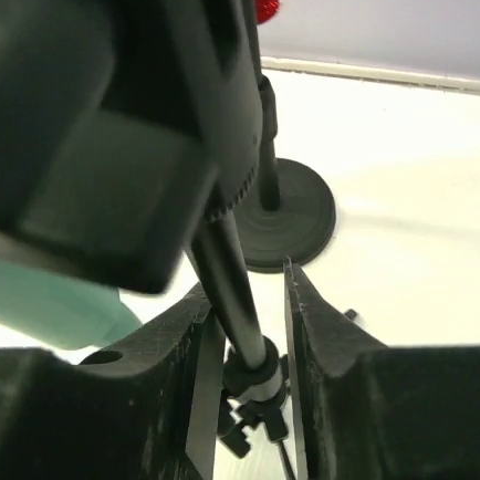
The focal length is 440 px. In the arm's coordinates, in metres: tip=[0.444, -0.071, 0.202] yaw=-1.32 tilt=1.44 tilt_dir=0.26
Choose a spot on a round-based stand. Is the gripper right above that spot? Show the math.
Round-based stand: at (296, 231)
Going straight down, the gripper lands at: (282, 387)
Gap right in the picture ~ 0.016 m
Gap up in the picture ~ 0.118 m
Picture right, in the arm's axes = (cos(yaw), sin(yaw)) = (cos(-1.32), sin(-1.32)) = (0.248, -0.969)
Picture up, in the arm's axes = (-sin(yaw), cos(yaw)) = (0.969, 0.248)
Move = gap right * picture right + gap up * picture up = 0.016 * (0.248, -0.969) + 0.118 * (0.969, 0.248) = (0.118, 0.014) m
New position = tip + move = (0.444, -0.071) + (0.118, 0.014) = (0.562, -0.057) m
Length of the move = sqrt(0.118**2 + 0.014**2) = 0.119 m
Lined up (within 0.02 m)? 0.119 >= 0.02, so no
